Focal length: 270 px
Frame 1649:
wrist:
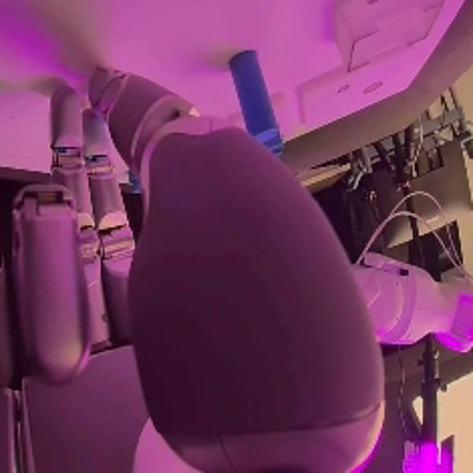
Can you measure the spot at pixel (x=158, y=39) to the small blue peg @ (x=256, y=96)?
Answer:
5.3 cm
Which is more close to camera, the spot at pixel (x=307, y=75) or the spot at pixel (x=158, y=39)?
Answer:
the spot at pixel (x=158, y=39)
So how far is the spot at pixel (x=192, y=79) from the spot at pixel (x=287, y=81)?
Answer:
8.8 cm
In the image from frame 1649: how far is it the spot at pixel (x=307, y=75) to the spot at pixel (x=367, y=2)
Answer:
8.8 cm
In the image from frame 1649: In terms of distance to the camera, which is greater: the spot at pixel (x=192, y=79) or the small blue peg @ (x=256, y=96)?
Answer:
the spot at pixel (x=192, y=79)
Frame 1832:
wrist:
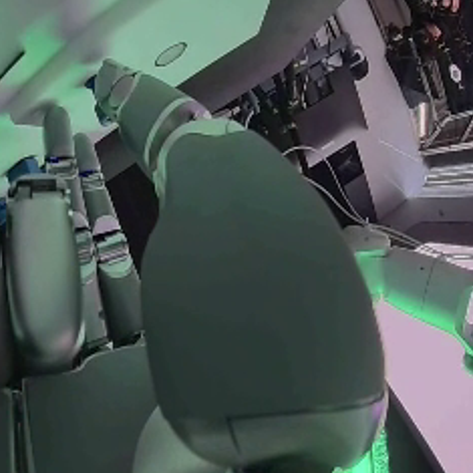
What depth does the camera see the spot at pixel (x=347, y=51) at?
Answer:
132.3 cm
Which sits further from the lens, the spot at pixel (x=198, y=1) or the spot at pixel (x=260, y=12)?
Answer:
the spot at pixel (x=260, y=12)
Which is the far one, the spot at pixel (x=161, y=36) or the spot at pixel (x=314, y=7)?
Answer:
the spot at pixel (x=314, y=7)
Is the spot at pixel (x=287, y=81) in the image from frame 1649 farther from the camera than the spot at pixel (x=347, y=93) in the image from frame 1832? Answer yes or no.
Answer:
no
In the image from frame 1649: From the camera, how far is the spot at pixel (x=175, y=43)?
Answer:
11.8 cm
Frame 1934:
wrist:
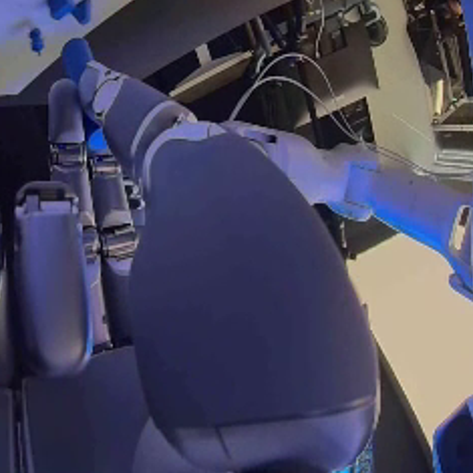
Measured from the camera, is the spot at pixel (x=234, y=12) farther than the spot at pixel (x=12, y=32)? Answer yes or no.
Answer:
yes
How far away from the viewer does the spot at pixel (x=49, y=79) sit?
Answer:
32.5 cm
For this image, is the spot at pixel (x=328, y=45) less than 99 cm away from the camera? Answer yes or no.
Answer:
no
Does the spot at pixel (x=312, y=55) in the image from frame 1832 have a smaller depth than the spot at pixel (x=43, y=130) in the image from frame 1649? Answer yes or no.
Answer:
no
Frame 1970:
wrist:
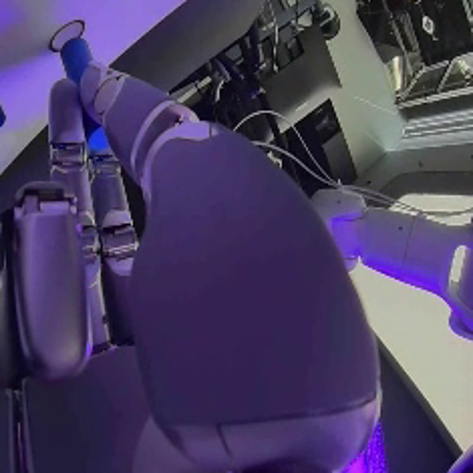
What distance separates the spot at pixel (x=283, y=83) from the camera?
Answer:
139.9 cm
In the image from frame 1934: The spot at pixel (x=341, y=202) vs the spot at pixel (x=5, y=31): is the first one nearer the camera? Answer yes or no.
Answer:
no
